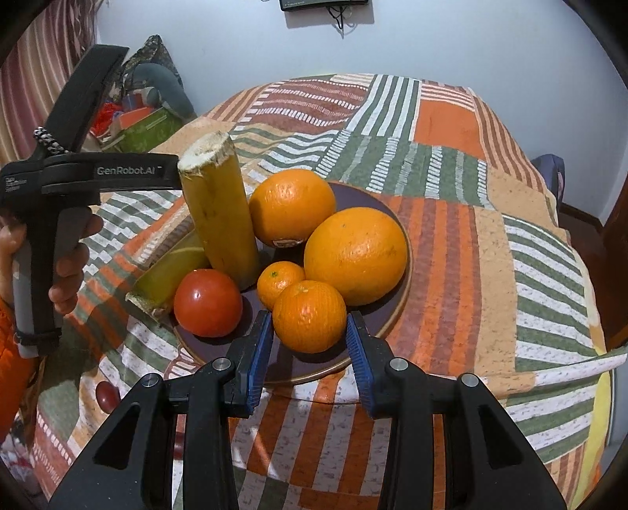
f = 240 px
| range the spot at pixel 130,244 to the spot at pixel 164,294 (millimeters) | 170 |
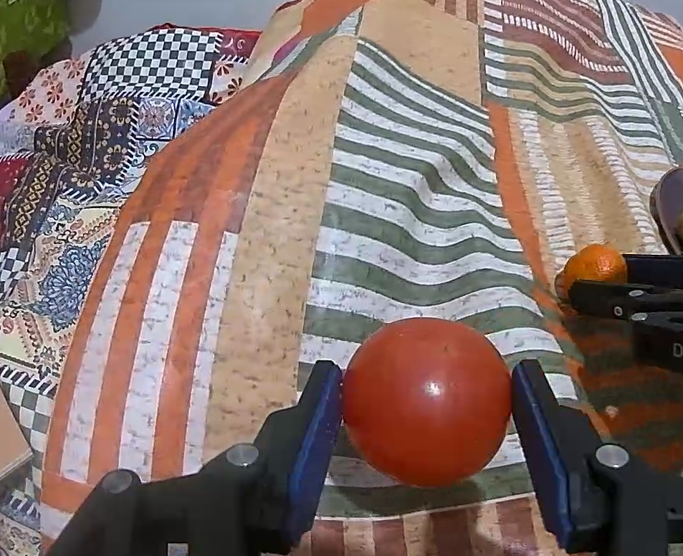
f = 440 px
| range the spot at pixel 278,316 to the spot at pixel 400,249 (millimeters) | 71 |
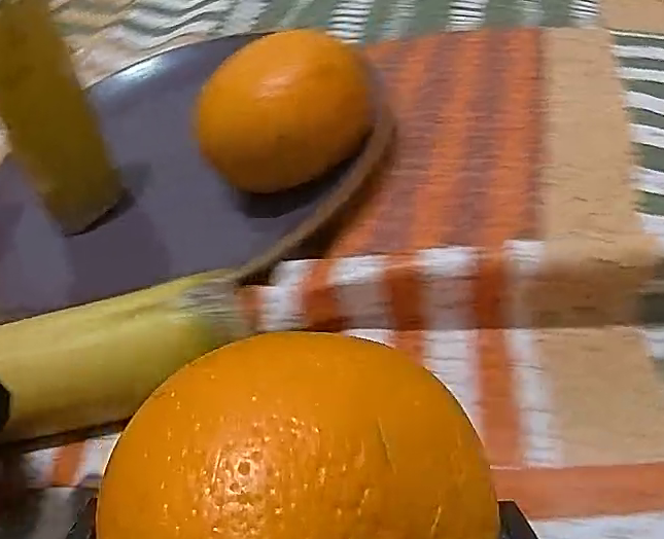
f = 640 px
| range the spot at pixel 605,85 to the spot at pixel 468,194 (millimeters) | 97 |
